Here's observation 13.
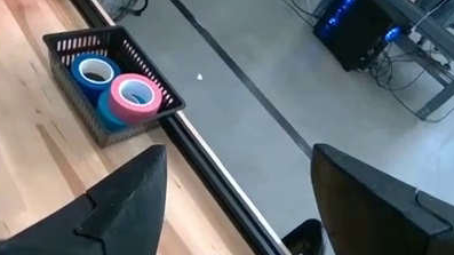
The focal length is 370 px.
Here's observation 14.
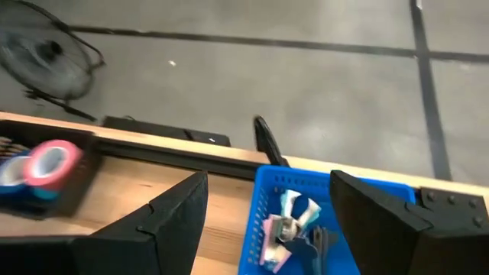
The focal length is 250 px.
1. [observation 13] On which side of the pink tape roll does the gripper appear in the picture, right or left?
right
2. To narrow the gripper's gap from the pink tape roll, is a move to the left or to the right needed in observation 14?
left
